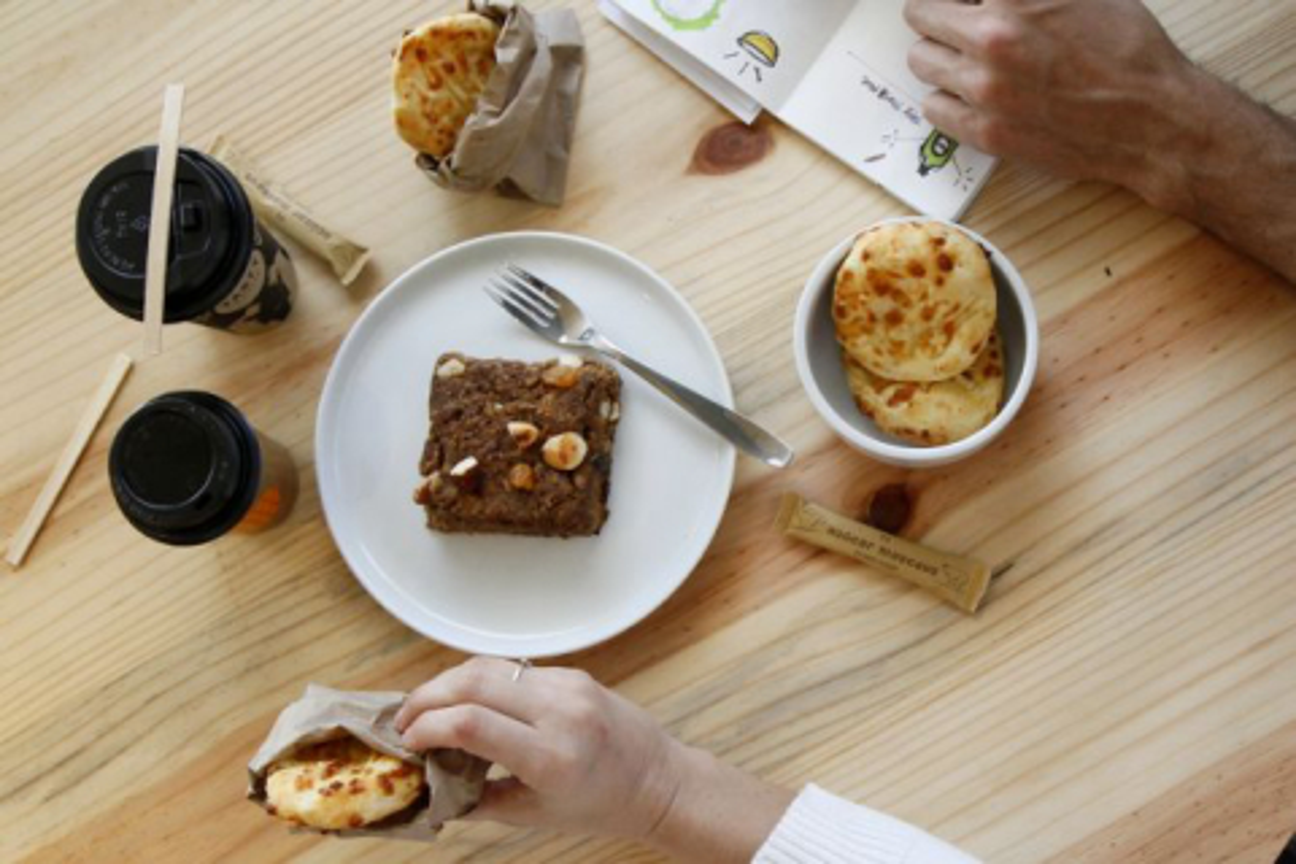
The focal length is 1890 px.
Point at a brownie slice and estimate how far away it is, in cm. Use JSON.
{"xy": [519, 446], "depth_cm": 96.4}
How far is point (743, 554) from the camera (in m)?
0.989
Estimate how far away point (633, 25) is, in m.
1.009
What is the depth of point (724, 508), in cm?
97.7
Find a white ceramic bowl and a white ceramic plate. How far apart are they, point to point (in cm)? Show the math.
White ceramic bowl: pixel (832, 373), depth ≈ 96.8 cm
White ceramic plate: pixel (522, 568), depth ≈ 98.6 cm
Gap across the image ≈ 18.9 cm
Depth gap = 98.6 - 96.8 = 1.8 cm
Straight-line distance = √(gap across the image² + depth gap²) = √(18.9² + 1.8²) = 19.0 cm
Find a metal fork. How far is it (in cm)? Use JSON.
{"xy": [584, 336], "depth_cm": 98.7}
